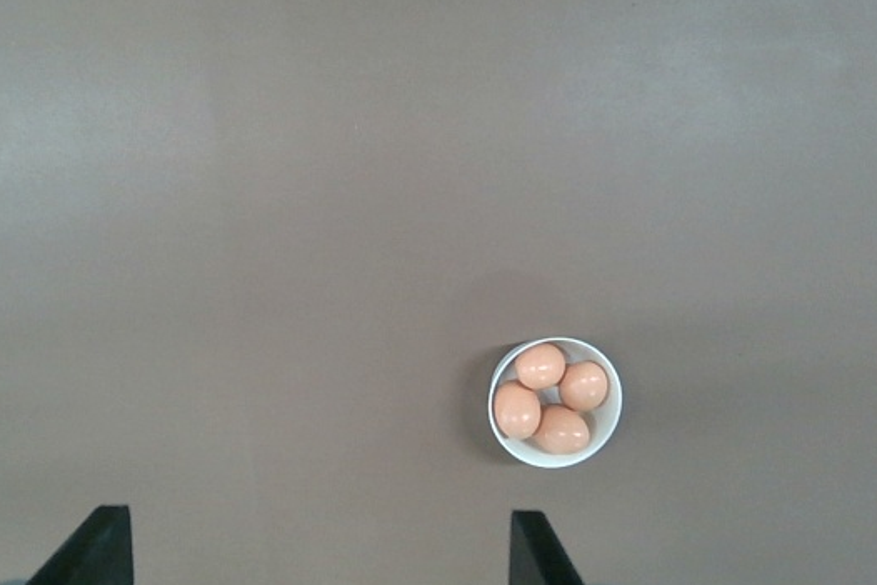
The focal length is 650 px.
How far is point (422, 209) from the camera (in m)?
0.581
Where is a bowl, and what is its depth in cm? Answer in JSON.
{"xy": [604, 419], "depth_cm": 56.9}
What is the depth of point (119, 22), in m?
0.552
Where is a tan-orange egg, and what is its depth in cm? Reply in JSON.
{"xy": [586, 385], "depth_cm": 56.1}
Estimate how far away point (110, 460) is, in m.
0.604
